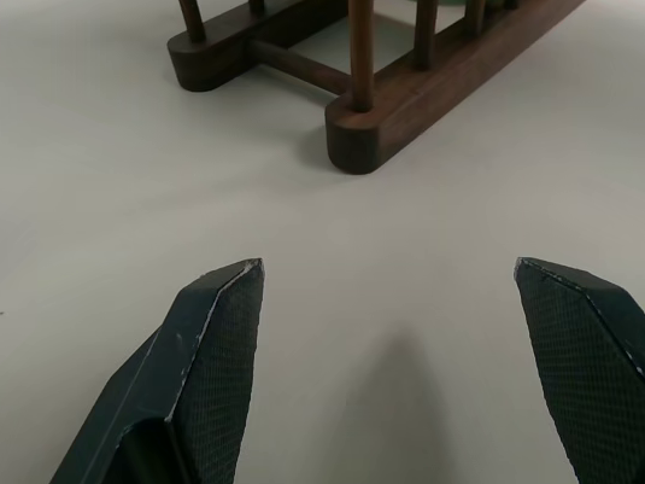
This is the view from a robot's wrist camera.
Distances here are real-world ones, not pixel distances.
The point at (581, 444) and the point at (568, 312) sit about two centimetres from each other.
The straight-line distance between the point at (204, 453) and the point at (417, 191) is twelve centimetres.
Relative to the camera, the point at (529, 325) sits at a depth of ten centimetres.
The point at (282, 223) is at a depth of sixteen centimetres.
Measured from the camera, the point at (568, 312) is eight centimetres away.
